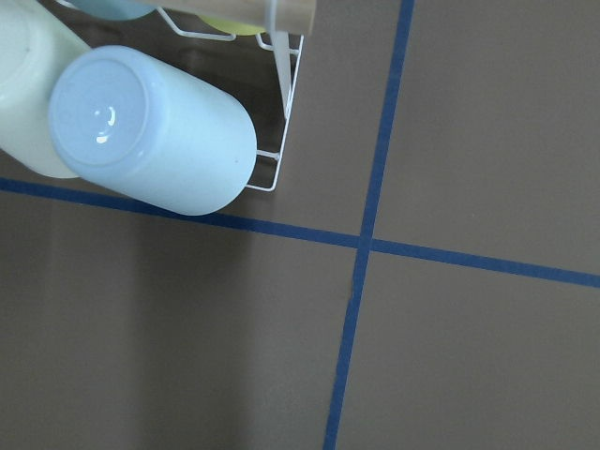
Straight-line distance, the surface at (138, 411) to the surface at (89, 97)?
10.4 inches

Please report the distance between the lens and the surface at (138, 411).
13.5 inches

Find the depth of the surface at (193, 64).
12.9 inches

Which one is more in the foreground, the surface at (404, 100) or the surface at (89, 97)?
the surface at (89, 97)

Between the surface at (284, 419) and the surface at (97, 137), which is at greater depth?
the surface at (284, 419)

